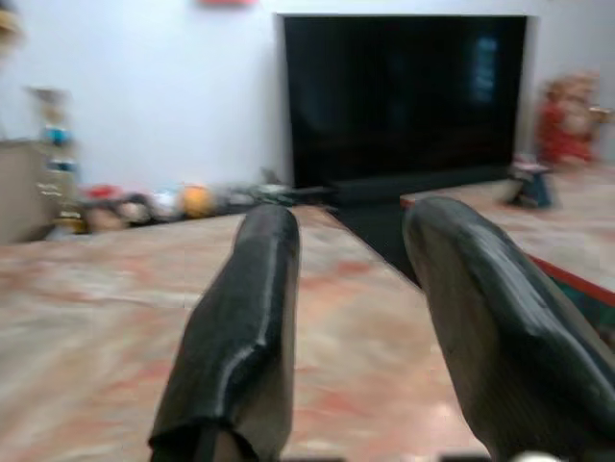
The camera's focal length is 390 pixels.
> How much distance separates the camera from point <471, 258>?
69 millimeters
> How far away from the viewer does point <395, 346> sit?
404 millimeters
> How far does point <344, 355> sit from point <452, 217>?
340 millimeters
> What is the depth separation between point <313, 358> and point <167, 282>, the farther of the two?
187 millimeters
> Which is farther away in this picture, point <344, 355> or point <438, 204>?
point <344, 355>
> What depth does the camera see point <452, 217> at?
81 millimeters
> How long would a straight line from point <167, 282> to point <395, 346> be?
352 millimeters
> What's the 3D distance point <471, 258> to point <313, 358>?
350 millimeters
